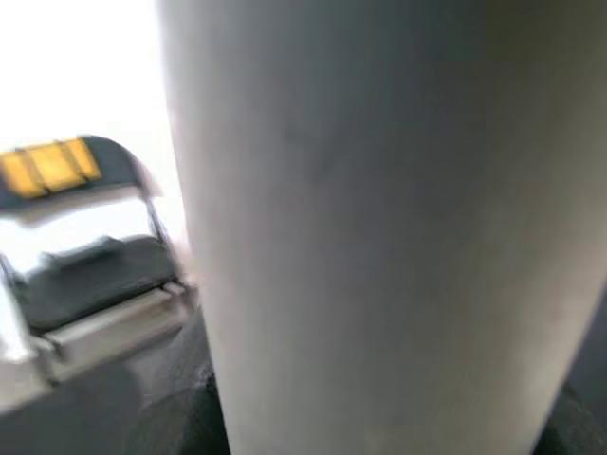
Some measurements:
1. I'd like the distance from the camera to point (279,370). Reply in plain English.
In camera coordinates, point (279,370) has a depth of 0.056 m.
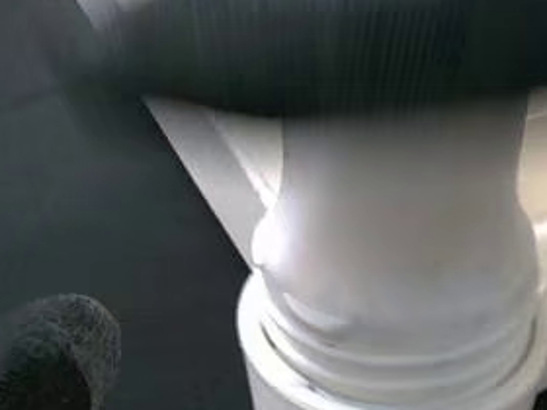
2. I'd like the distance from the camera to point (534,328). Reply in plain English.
In camera coordinates, point (534,328) has a depth of 0.139 m.
